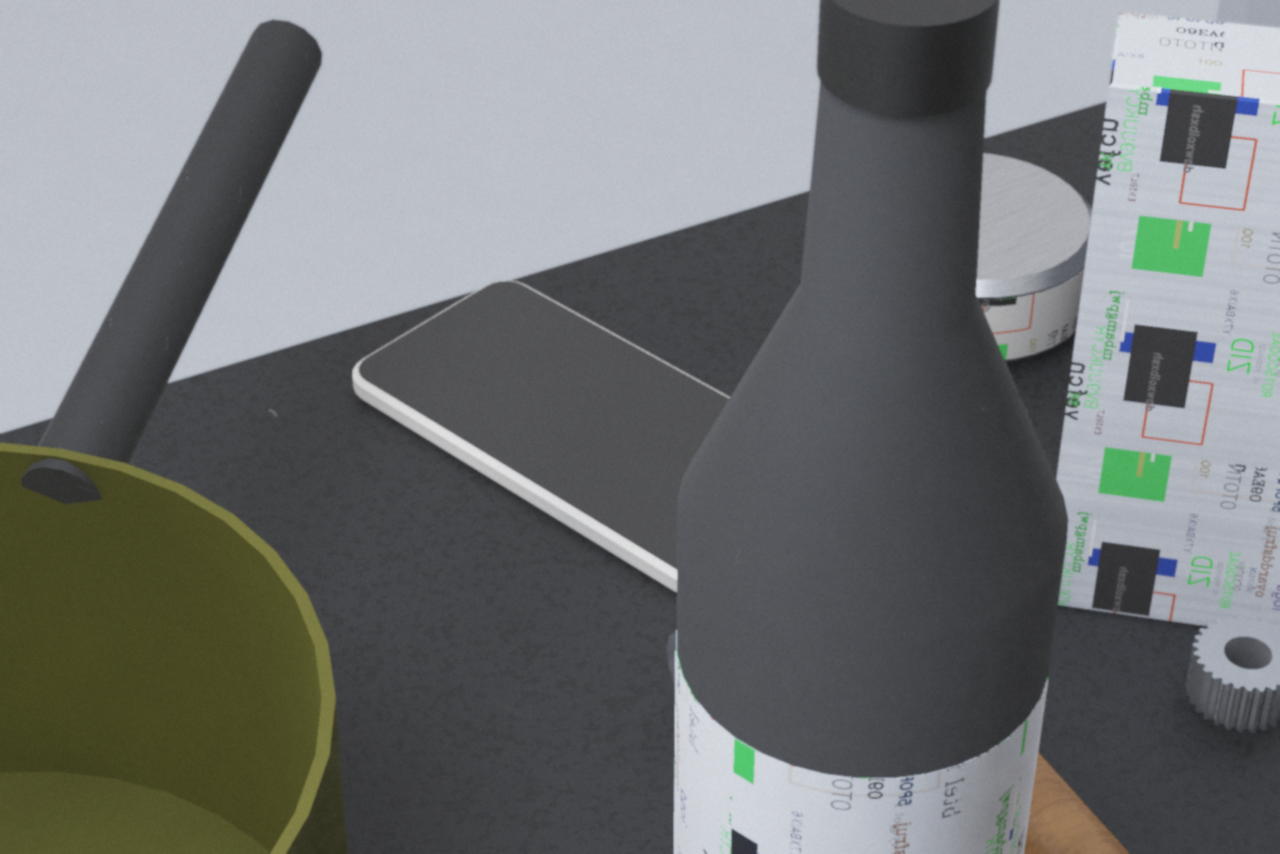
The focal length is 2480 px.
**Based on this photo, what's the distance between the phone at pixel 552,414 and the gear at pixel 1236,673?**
About 23.2 centimetres.

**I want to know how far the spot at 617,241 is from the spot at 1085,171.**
About 126.0 centimetres.

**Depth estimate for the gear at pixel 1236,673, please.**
About 68.9 centimetres.

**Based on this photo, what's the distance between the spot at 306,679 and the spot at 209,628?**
About 5.2 centimetres.

